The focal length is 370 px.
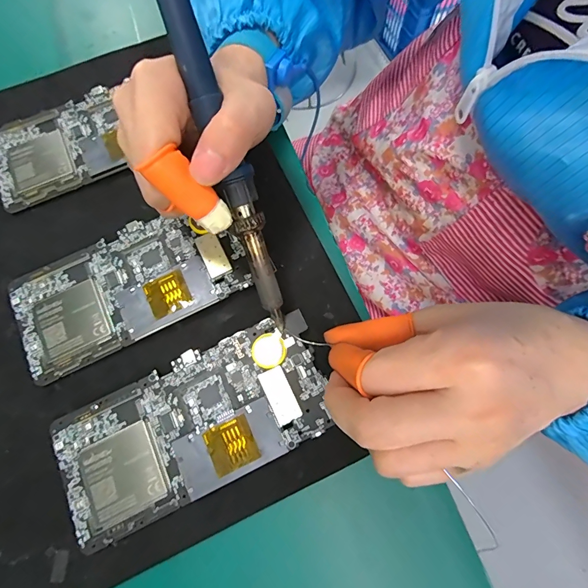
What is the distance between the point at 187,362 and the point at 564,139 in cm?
23.3

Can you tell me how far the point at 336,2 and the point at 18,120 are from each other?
9.80 inches

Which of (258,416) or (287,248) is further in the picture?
(287,248)

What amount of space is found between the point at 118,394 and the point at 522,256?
0.30m

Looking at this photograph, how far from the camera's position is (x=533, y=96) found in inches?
7.35

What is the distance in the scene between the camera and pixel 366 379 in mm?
154

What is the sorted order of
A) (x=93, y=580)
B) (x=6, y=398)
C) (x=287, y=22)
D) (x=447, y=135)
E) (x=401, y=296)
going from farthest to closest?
(x=401, y=296)
(x=447, y=135)
(x=287, y=22)
(x=6, y=398)
(x=93, y=580)

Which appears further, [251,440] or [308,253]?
[308,253]

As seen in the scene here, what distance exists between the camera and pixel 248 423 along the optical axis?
202mm

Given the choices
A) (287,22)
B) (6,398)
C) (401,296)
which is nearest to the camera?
(6,398)

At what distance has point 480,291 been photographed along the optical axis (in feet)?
1.07

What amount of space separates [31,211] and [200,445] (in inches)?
7.82

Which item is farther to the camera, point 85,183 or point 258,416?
point 85,183

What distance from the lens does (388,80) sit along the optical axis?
37.1 cm

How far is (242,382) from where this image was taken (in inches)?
8.35

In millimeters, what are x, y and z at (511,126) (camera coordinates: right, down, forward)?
(118, -91, 199)

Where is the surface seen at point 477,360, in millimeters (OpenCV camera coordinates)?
(69, 25, 139)

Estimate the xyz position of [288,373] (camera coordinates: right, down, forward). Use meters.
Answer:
(-0.003, 0.046, 0.212)

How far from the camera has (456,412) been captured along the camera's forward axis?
0.14 meters

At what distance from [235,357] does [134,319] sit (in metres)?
0.07

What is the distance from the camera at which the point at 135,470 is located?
0.647 ft

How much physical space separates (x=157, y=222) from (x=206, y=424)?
133 mm

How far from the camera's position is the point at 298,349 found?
0.22 m
